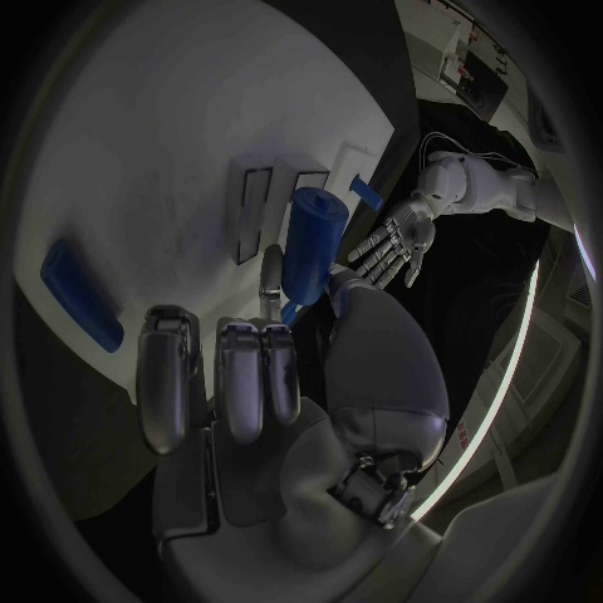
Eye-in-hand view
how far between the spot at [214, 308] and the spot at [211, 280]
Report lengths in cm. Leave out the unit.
2.8
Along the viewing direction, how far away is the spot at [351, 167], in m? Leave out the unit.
0.167
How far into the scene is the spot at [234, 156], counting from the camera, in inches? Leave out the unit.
2.7
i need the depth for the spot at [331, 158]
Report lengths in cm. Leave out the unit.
13.3
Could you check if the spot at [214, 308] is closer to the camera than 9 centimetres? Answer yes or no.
No.
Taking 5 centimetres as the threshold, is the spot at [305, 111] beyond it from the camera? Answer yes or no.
Yes.
